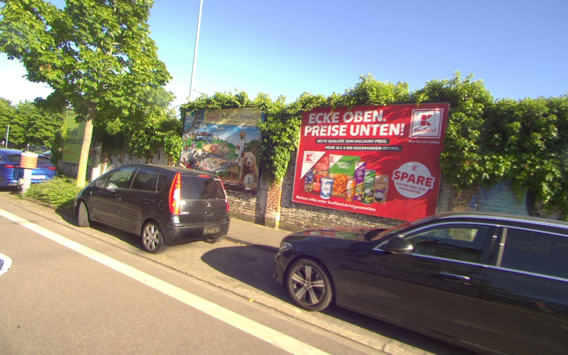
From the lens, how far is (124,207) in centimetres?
556

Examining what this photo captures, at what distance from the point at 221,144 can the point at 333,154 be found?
3.95 metres

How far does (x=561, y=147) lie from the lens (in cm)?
524

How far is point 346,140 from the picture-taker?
24.1 ft

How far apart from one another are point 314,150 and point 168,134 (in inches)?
231

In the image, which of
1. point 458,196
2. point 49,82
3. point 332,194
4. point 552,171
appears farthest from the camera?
point 49,82

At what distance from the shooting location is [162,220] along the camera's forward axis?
5.00 meters

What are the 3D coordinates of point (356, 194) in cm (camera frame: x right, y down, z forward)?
(176, 22, 721)

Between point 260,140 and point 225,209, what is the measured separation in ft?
10.5

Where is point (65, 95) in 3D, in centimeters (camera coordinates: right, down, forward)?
(-624, -246, 831)

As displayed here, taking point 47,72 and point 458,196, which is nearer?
point 458,196

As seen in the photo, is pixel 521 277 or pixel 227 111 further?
pixel 227 111

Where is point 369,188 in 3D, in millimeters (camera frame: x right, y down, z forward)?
(2026, 64, 7055)

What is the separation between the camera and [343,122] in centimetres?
743

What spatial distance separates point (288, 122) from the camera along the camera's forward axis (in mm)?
7985

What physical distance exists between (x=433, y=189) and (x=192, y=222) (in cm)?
502

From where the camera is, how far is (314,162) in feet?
25.7

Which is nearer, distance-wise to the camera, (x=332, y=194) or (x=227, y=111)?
(x=332, y=194)

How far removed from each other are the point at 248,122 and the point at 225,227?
404 cm

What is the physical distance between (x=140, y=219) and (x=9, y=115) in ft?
270

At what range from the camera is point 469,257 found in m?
4.07

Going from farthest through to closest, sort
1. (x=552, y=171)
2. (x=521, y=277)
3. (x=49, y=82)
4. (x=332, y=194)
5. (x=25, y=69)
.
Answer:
(x=25, y=69), (x=49, y=82), (x=332, y=194), (x=552, y=171), (x=521, y=277)

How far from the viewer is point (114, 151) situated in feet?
41.5
